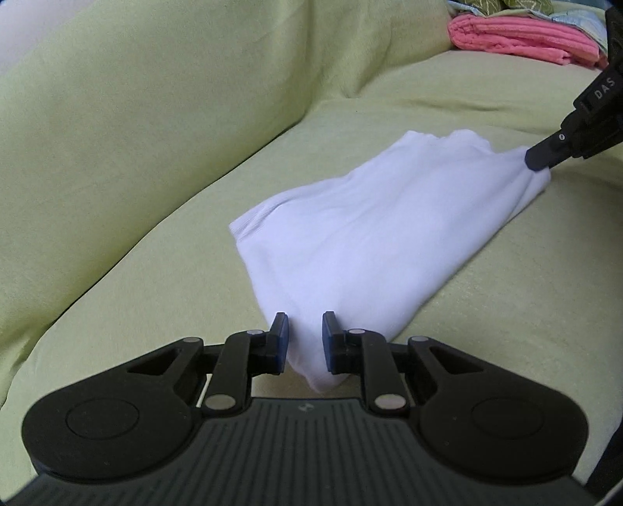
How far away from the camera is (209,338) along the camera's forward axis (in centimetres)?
22.0

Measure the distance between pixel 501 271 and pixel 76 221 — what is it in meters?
0.559

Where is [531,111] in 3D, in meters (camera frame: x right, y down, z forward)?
(0.306, -0.191, 0.275)

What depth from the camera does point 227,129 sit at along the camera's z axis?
454 millimetres

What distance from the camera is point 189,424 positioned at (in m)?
0.050

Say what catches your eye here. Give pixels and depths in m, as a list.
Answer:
- lime-green fabric sofa seat (487, 311): 0.146 m

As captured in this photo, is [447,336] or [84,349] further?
[84,349]

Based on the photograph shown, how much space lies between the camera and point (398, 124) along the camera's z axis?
368mm

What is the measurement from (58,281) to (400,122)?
642mm

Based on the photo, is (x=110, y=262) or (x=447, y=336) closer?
(x=447, y=336)

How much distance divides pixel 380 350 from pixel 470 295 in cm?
10.3

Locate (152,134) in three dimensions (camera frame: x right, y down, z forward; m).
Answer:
(-0.245, -0.185, 0.390)

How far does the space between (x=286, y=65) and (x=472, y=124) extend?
13.10 inches

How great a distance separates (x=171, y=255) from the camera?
1.141 feet

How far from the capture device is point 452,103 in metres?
0.354

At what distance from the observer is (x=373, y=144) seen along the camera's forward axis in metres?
0.347

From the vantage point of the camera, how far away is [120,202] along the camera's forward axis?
1.332 ft

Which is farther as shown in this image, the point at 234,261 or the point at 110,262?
the point at 110,262
